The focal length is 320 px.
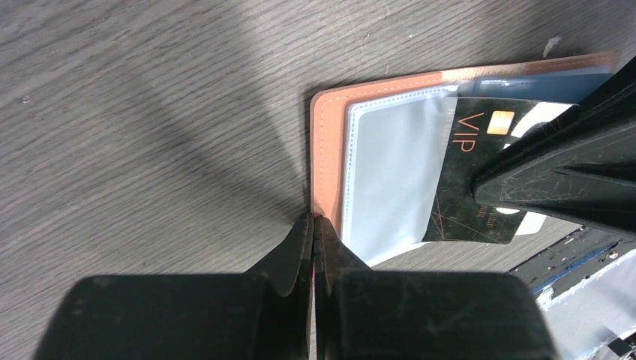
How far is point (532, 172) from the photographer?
0.460ft

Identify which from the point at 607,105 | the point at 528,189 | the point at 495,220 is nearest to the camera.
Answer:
the point at 607,105

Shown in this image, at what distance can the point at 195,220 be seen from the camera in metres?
0.129

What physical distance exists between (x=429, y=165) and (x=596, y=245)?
27.4 centimetres

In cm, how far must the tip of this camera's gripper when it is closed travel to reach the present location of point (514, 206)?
9.8

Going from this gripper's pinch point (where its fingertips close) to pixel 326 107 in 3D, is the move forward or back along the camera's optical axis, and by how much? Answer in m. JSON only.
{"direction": "back", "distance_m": 0.030}

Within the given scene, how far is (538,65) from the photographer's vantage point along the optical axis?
0.145 meters

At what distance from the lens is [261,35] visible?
0.101 metres

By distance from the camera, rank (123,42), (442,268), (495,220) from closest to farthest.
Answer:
(123,42) → (495,220) → (442,268)

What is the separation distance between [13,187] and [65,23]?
0.175 ft

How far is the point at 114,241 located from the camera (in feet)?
0.395

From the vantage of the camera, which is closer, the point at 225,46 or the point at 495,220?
the point at 225,46

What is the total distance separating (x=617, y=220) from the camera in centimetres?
13.5

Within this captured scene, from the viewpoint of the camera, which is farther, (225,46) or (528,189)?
(528,189)

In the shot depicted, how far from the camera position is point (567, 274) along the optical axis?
32.3 cm

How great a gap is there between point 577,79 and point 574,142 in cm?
3.6

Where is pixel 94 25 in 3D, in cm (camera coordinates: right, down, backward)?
(-5.9, -4.1, -8.5)

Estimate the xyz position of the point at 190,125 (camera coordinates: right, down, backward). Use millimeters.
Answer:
(-43, -18, -108)

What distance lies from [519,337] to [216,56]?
0.101m

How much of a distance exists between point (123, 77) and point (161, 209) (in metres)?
0.049

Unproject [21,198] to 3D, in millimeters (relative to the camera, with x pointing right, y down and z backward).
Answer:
(-93, 6, -101)

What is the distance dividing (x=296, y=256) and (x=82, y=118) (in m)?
0.075

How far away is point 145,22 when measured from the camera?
0.290 ft

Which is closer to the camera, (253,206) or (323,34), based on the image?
(323,34)

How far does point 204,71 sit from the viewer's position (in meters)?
0.101

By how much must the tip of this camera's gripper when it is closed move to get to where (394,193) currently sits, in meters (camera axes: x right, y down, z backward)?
(0.040, -0.012, -0.009)

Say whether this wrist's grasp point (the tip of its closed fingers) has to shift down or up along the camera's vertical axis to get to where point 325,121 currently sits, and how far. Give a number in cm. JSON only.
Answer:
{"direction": "up", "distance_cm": 4.1}
